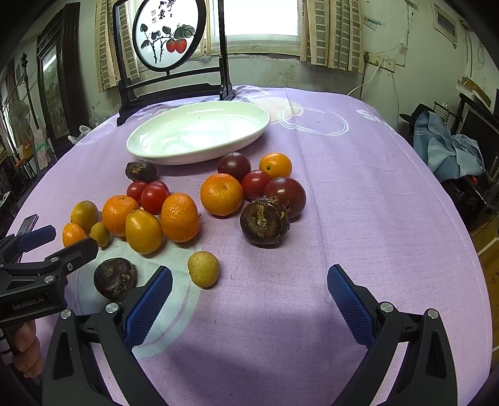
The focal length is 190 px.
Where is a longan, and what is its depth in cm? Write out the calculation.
Location: (203, 269)
Opposite edges: (198, 251), (210, 287)
Apparent size = sqrt((210 - 198)^2 + (287 - 251)^2) = 38 px
Real size: about 2.9 cm
Depth = focal length * real size / apparent size = 190 * 2.9 / 38 = 14.5 cm
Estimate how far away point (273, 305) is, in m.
0.132
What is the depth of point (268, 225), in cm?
15.5
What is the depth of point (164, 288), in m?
0.097
